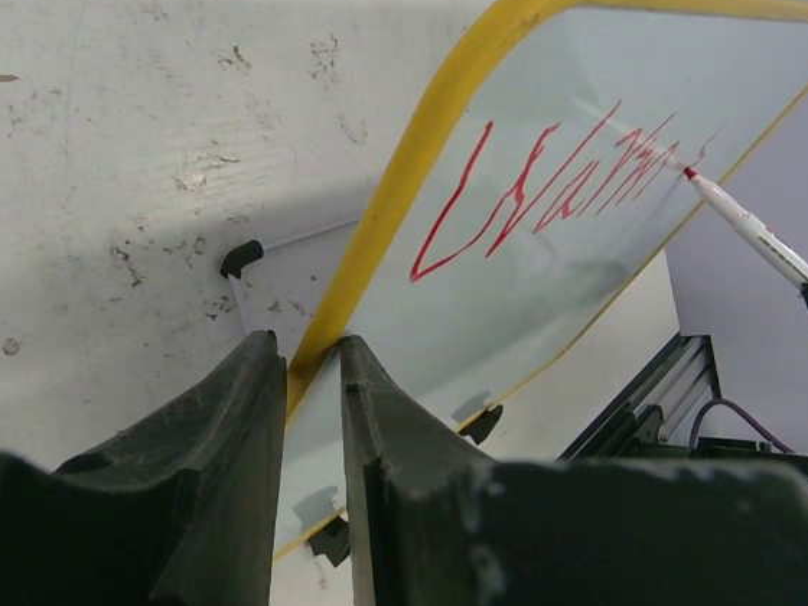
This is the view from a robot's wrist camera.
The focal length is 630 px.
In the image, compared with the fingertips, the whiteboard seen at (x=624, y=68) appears higher.
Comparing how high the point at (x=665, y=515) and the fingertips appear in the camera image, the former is lower.
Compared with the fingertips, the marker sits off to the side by 19.1 centimetres to the right.
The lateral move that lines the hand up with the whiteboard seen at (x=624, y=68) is 7.5 centimetres to the right.
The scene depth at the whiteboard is 14.8 centimetres.
